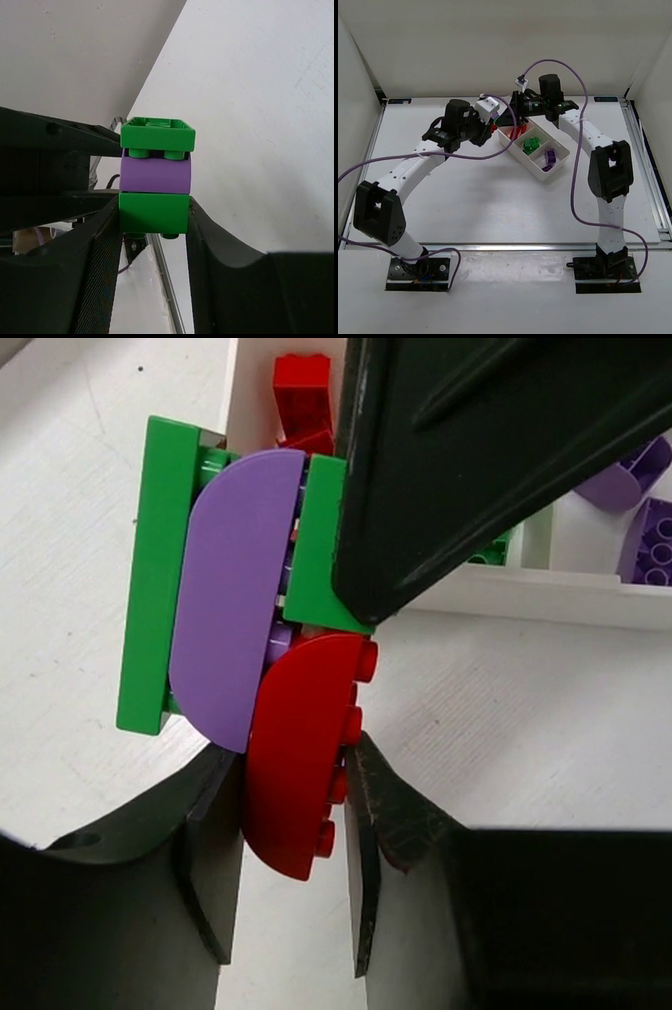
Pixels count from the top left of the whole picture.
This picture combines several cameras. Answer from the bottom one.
1. I'd like the real length of the purple half-round brick at (231, 603), please. Answer in centimeters.
I make the purple half-round brick at (231, 603) about 5.9 centimeters.
2. Width of the purple half-round brick at (231, 603) please. Answer in centimeters.
Something like 2.0 centimeters.
3. Check whether the width of the red half-round brick at (300, 759) is under 0.9 centimeters. Answer yes or no.
No.
